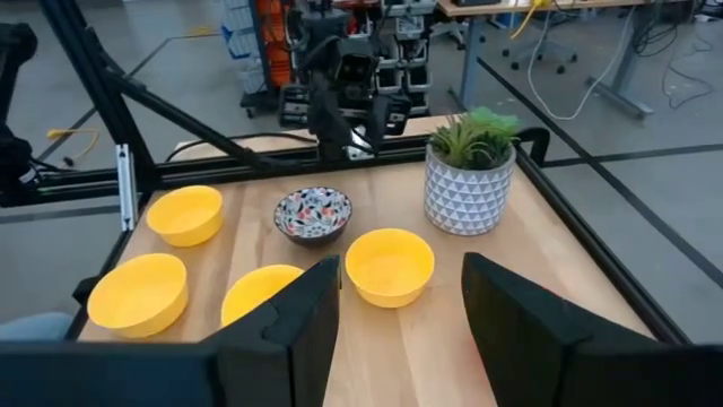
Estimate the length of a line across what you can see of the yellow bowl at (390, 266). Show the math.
Physical size ≈ 11.5 cm
Edges: (389, 228), (389, 308)
Size in pixels = 308 - 228 = 80 px
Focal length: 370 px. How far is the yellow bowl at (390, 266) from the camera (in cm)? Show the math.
Depth = focal length · physical size / size in pixels = 370 · 11.5 / 80 = 53.2 cm
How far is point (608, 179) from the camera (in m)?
2.029
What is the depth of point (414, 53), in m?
2.272
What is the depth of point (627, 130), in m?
2.433
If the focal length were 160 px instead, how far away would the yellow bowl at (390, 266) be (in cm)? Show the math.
Depth = focal length · physical size / size in pixels = 160 · 11.5 / 80 = 23.0 cm
